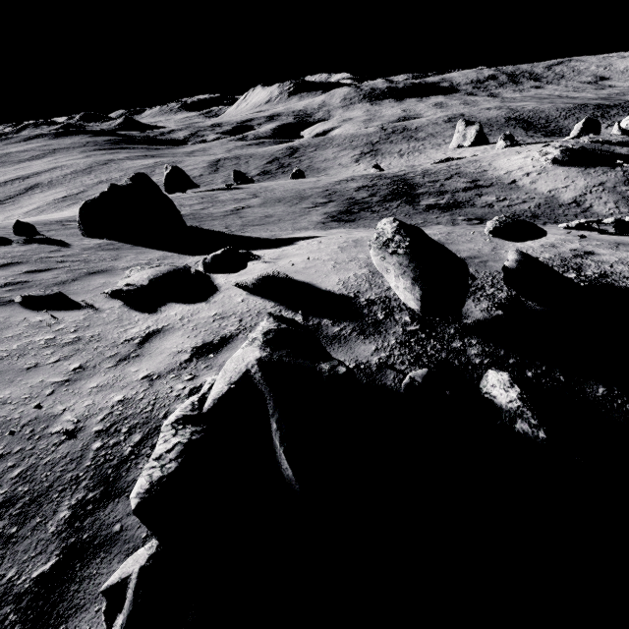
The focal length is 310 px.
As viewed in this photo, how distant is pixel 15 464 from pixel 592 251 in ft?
32.2

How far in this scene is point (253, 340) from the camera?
269cm

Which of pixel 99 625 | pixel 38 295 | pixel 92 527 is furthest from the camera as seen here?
pixel 38 295

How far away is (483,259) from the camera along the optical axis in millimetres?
6812

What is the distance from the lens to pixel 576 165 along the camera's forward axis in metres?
23.5

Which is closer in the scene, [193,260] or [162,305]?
[162,305]

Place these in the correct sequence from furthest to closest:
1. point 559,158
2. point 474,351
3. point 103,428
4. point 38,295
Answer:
point 559,158
point 38,295
point 474,351
point 103,428

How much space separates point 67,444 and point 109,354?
1482 millimetres

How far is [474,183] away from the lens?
73.8ft

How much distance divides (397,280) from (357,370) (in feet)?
4.72

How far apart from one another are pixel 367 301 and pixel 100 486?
3.76 metres

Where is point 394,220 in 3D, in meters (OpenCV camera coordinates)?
(1.26, -1.47, 4.94)

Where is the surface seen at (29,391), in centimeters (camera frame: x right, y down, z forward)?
(-291, 79, 322)

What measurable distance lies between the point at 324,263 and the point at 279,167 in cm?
6489

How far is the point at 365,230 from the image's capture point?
459 inches

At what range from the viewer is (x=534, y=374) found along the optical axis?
3252mm

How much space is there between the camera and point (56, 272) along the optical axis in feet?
22.5

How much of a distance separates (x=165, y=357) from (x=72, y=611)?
2331 millimetres

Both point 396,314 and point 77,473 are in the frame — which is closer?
point 77,473

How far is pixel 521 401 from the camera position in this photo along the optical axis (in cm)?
286

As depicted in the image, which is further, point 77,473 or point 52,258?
point 52,258

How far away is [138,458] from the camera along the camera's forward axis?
99.4 inches

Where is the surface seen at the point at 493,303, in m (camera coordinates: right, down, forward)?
(2.63, -0.17, 4.61)
